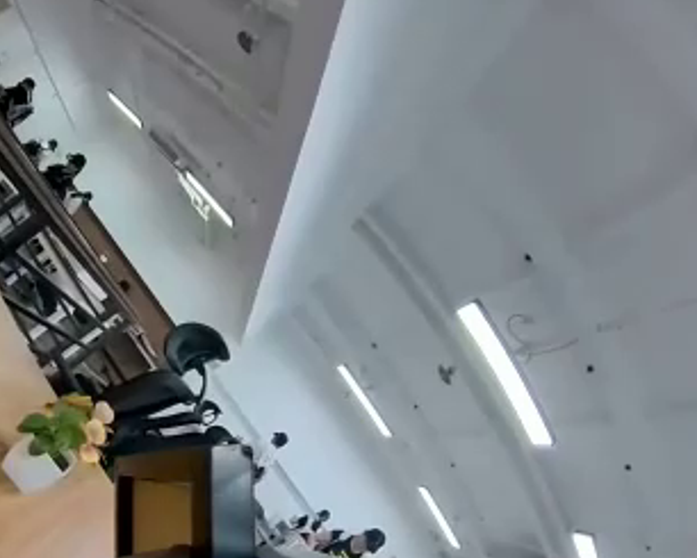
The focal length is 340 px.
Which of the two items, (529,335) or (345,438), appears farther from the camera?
(345,438)

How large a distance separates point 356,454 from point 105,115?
761.5 cm

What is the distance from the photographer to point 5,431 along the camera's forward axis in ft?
0.85

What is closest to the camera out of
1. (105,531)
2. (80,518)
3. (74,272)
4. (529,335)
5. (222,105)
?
(80,518)

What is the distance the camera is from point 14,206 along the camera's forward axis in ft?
6.57

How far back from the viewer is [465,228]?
3.17 metres

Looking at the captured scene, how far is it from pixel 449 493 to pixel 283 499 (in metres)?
2.74

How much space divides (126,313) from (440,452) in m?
4.74

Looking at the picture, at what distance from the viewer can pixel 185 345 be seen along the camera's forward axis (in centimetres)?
84.8

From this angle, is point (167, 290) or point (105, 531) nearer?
point (105, 531)

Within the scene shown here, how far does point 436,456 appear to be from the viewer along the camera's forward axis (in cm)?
497.2

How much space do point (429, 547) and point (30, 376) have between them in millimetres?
7021

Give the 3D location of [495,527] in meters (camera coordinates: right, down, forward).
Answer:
(2.550, 3.497, 4.557)

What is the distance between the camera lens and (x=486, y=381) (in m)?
3.59

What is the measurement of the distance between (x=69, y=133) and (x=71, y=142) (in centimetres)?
22.1

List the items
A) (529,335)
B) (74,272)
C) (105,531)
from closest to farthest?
(105,531), (74,272), (529,335)

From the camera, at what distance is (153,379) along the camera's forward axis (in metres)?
0.66

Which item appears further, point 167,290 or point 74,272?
point 167,290

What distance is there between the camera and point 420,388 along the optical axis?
454.7 cm

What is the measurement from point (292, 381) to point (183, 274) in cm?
241.2

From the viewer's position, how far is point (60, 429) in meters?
0.26

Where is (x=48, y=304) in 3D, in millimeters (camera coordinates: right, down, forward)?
(-2335, 55, 2071)

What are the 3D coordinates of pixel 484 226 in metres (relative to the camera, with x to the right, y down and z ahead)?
(1.106, -0.445, 3.023)
